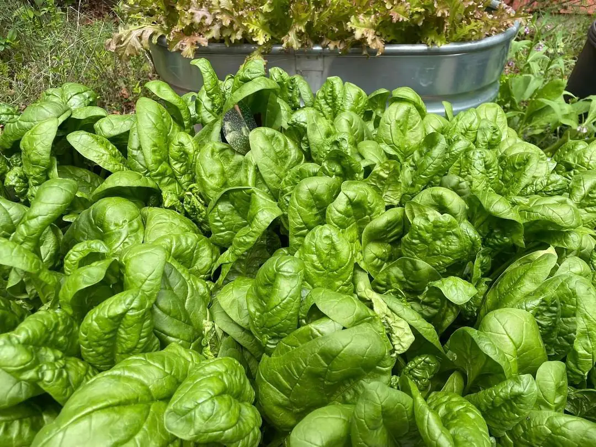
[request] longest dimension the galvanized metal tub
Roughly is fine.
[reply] 4 ft
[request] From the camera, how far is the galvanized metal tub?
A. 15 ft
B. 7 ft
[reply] B
